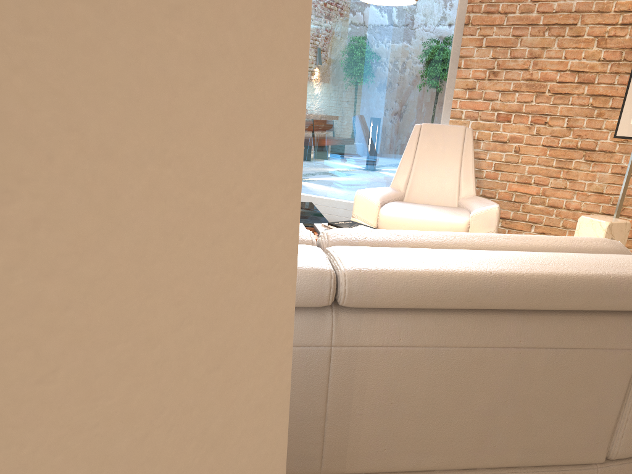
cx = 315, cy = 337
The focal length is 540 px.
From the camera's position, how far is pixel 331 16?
4795mm

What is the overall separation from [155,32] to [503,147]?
14.4 ft

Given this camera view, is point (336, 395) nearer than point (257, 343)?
No

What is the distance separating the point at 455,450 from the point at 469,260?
0.48m

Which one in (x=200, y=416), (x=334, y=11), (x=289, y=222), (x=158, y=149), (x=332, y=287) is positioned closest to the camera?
(x=158, y=149)

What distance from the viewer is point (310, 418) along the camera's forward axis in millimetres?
1258

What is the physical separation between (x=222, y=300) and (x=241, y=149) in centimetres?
16

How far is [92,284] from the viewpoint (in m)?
0.44

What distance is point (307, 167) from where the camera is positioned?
17.6ft

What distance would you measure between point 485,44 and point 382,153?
47.0 inches

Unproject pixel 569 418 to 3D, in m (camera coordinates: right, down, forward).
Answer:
(0.65, 0.21, 1.38)

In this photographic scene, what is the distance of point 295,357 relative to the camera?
119 cm

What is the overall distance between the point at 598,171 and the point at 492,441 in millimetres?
3456

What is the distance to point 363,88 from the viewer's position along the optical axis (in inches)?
191

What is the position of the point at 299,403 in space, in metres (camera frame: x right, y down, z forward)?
(-0.04, 0.15, 1.24)

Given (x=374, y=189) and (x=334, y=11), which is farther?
(x=334, y=11)

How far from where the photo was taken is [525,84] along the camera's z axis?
4087mm

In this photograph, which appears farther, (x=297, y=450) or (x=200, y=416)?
(x=297, y=450)

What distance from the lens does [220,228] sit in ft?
1.84

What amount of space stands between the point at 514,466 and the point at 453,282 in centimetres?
58

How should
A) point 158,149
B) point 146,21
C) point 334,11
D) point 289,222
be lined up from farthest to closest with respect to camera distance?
point 334,11
point 289,222
point 158,149
point 146,21

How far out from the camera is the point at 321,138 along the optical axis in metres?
5.20

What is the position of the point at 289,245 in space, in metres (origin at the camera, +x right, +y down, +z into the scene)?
(-0.03, -0.12, 0.68)
